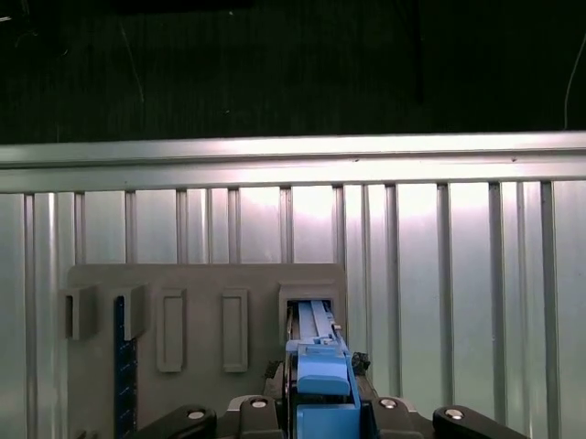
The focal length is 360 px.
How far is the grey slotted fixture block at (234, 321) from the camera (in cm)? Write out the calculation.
Physical span: about 5.8 cm
Endpoints: (234, 289), (234, 371)
Span in the image = 371 - 289 = 82 px
Distance = focal length * physical span / span in the image = 360 * 5.8 / 82 = 25.5 cm
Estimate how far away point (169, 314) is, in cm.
25.9
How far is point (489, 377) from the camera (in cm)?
27.1
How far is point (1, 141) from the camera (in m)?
1.076
